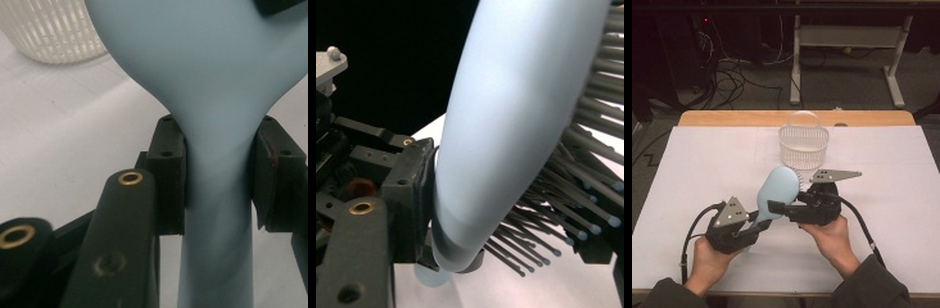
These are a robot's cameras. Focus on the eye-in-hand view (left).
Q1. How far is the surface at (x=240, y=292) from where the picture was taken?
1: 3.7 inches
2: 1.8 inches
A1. 1

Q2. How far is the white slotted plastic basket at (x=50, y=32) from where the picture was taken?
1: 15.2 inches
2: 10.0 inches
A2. 2

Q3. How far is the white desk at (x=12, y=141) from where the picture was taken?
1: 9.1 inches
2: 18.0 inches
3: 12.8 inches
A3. 1

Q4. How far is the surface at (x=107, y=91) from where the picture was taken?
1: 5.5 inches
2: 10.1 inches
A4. 2

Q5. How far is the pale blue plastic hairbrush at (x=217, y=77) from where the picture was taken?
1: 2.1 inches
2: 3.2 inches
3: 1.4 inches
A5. 2

